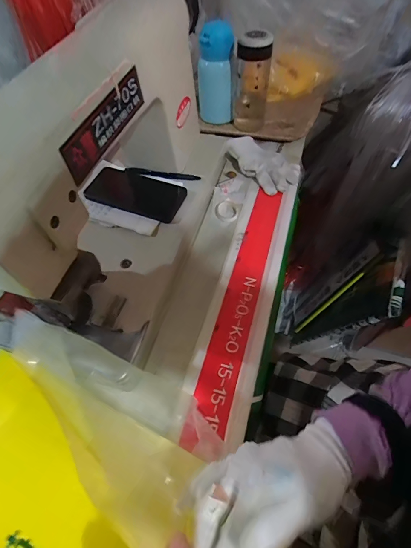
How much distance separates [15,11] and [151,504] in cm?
115.6

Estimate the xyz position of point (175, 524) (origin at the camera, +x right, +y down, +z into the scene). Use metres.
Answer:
(-0.027, 0.228, 0.290)

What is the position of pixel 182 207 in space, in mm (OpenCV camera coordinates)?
(-39, -111, 530)

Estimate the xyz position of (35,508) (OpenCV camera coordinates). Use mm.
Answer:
(-173, 239, 324)

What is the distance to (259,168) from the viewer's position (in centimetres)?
63.0

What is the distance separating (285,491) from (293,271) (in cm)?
117.1

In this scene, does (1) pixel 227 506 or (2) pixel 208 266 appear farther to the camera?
(2) pixel 208 266

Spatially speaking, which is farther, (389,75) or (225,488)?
(389,75)

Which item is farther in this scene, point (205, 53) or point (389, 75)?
point (389, 75)

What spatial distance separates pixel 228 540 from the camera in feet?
0.773

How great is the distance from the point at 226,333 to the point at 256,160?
367 millimetres

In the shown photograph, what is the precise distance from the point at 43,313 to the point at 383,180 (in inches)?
33.48

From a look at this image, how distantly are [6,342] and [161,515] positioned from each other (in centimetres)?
29.3

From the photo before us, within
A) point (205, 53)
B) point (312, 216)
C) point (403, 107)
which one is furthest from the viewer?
point (312, 216)

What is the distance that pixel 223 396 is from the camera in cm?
41.8

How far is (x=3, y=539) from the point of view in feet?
1.024

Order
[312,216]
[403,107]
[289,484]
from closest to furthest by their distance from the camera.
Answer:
[289,484], [403,107], [312,216]

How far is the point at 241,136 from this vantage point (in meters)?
0.684

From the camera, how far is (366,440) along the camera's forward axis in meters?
0.278

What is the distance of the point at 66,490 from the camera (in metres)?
0.331

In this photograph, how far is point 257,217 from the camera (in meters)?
0.580

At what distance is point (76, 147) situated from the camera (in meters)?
0.312

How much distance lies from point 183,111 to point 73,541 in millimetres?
588
